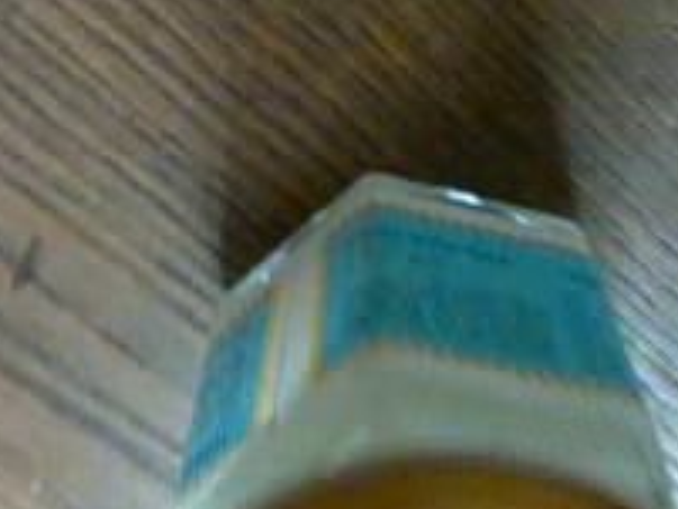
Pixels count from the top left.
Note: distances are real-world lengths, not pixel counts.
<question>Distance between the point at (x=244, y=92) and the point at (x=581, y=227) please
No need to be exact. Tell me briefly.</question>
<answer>I get 4 centimetres.</answer>
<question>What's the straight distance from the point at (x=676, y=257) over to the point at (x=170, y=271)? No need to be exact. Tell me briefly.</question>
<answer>About 5 centimetres apart.</answer>
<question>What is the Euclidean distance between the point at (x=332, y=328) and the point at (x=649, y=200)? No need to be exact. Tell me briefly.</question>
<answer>Approximately 4 centimetres.</answer>
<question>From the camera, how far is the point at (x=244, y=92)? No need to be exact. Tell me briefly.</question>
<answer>Maybe 11 centimetres.</answer>
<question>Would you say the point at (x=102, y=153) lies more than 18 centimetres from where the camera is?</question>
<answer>No.</answer>
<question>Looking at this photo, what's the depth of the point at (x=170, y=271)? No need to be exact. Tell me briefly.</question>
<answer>12 centimetres or so.</answer>
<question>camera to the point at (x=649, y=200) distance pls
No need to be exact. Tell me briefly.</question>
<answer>It's about 11 centimetres away.</answer>
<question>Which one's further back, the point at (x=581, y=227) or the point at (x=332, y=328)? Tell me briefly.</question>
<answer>The point at (x=581, y=227), by depth.</answer>
